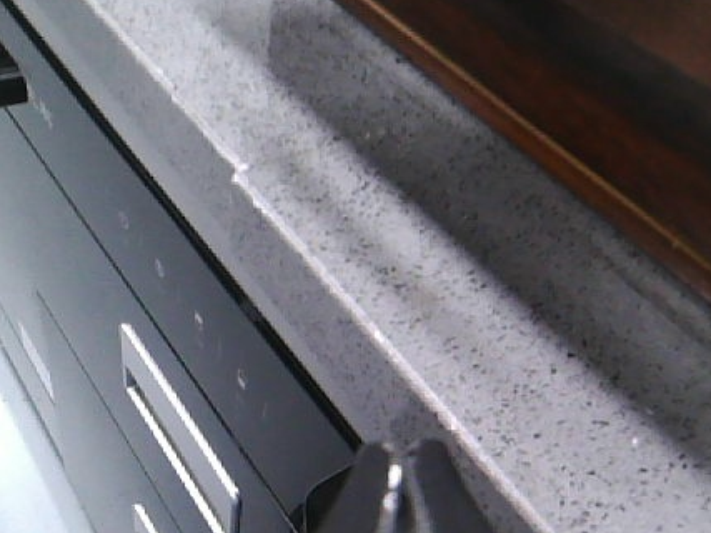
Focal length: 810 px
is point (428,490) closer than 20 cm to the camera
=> yes
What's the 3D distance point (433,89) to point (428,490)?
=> Roughly 316 mm in a straight line.
